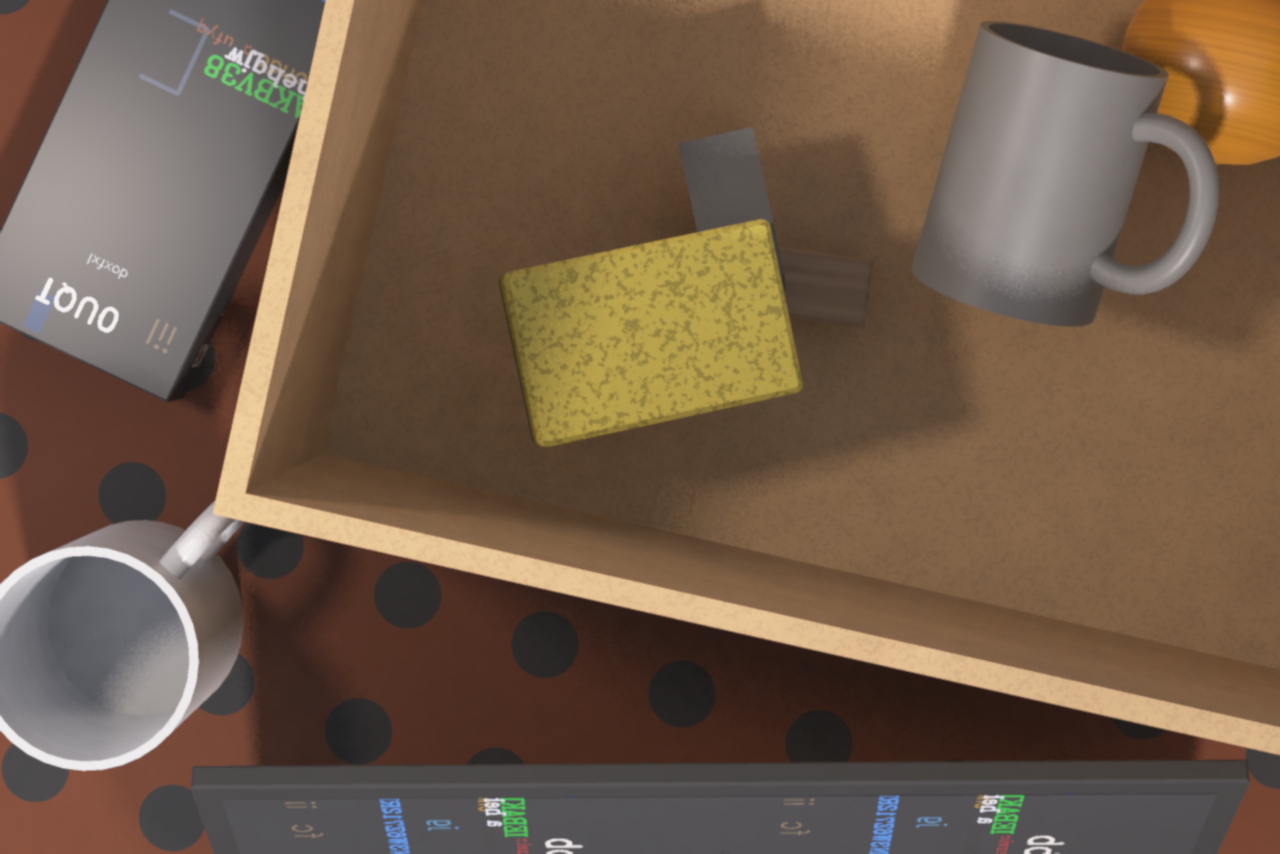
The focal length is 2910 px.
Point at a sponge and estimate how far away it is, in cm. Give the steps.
Pixel: (650, 333)
Edges: (516, 361), (785, 305)
Apparent size = √((785 − 516)² + (361 − 305)²) = 275 px
Actual size ≈ 9.6 cm
Depth = focal length × actual size / apparent size = 2910 × 9.6 / 275 = 101.6 cm
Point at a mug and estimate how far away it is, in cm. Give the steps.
Pixel: (1054, 178)
Edges: (945, 149), (1213, 224)
Apparent size = √((1213 − 945)² + (224 − 149)²) = 278 px
Actual size ≈ 9.7 cm
Depth = focal length × actual size / apparent size = 2910 × 9.7 / 278 = 101.5 cm
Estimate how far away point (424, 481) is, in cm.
107.5
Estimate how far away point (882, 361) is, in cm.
109.7
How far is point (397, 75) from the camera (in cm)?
105.7
